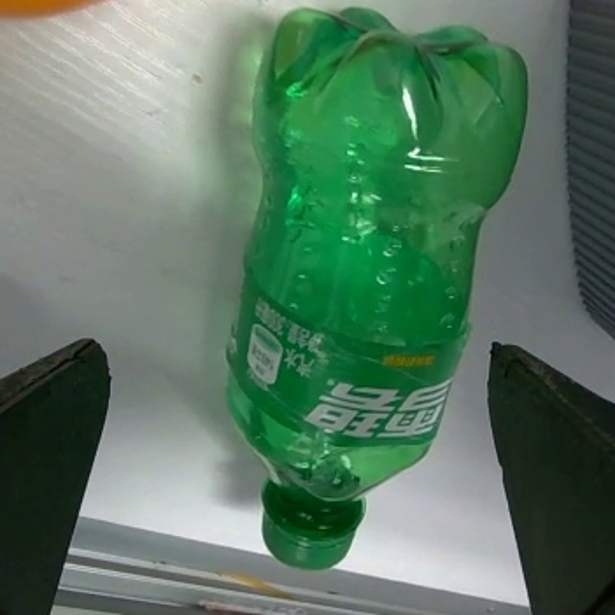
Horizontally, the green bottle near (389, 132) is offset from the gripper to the right.
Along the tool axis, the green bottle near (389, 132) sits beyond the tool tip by 3.0 centimeters.
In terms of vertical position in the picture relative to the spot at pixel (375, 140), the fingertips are further down.
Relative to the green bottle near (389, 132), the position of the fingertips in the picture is lower.
